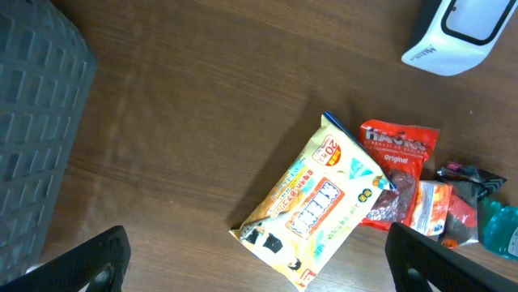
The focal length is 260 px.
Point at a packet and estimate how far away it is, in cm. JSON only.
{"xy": [297, 227], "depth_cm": 34.6}
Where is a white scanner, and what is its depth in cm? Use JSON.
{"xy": [461, 24], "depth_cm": 32.4}
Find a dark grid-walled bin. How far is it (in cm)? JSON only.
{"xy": [47, 61], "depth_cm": 23.8}
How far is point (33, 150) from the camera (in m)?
0.255
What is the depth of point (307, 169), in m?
0.342
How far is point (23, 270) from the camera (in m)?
0.312
